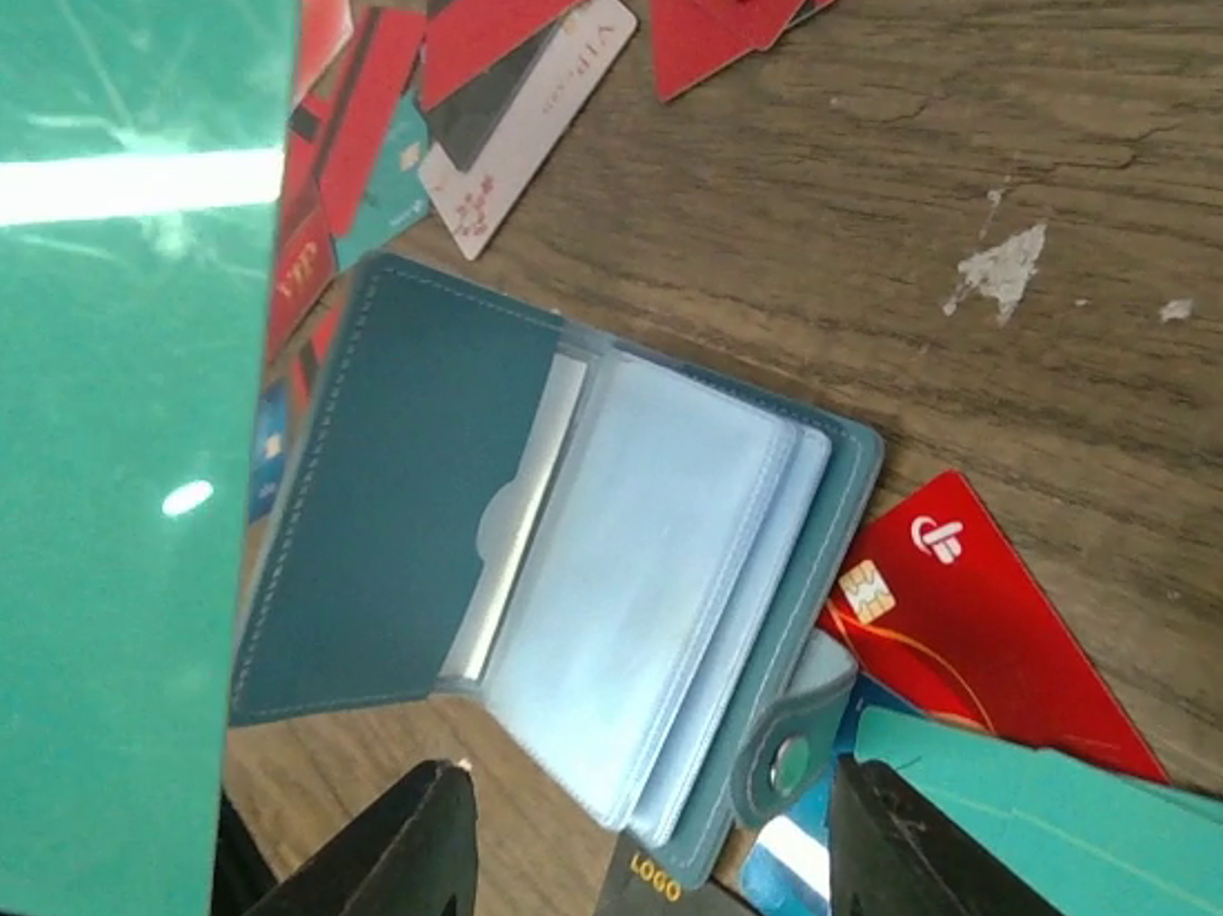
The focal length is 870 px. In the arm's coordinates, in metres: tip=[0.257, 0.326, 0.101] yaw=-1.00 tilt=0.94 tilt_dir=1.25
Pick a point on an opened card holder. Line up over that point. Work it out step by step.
Opened card holder: pixel (574, 579)
Where the gripper would land: (946, 774)
Gap right in the image ≈ -0.080 m
Gap up in the image ≈ 0.042 m
Image right, in the arm's axes = (cos(yaw), sin(yaw)) = (cos(-1.00), sin(-1.00)) = (0.540, -0.841)
Image up, in the arm's axes = (-sin(yaw), cos(yaw)) = (0.841, 0.540)
Move = gap right × image right + gap up × image up = -0.080 × (0.540, -0.841) + 0.042 × (0.841, 0.540) = (-0.008, 0.090) m
Target = tip + move = (0.257, 0.326) + (-0.008, 0.090) = (0.249, 0.416) m
Distance to move = √((-0.008)² + 0.090²) = 0.090 m
Lined up before moving (within 0.02 m)? 0.090 ≥ 0.02, so no
